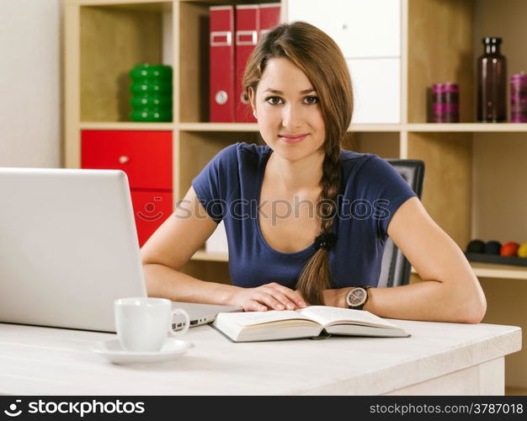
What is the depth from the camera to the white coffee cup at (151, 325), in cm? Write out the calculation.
Edges: (114, 324), (189, 324)
Real size across the view ≈ 9.9 cm
Apparent size = 189 − 114 = 75 px
Focal length ≈ 870 px
Distance = focal length × real size / apparent size = 870 × 9.9 / 75 = 114.8 cm
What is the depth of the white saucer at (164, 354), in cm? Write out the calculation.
Edges: (93, 349), (190, 348)
Real size across the view ≈ 12.8 cm
Apparent size = √((190 − 93)² + (349 − 348)²) = 97 px
Distance = focal length × real size / apparent size = 870 × 12.8 / 97 = 114.8 cm
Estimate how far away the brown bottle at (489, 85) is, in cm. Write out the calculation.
Edges: (491, 36), (491, 122)
Real size across the view ≈ 27.0 cm
Apparent size = 122 − 36 = 86 px
Distance = focal length × real size / apparent size = 870 × 27.0 / 86 = 273.1 cm
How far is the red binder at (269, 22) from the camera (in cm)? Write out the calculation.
Edges: (260, 4), (260, 37)
Real size across the view ≈ 11.3 cm
Apparent size = 37 − 4 = 33 px
Distance = focal length × real size / apparent size = 870 × 11.3 / 33 = 297.9 cm
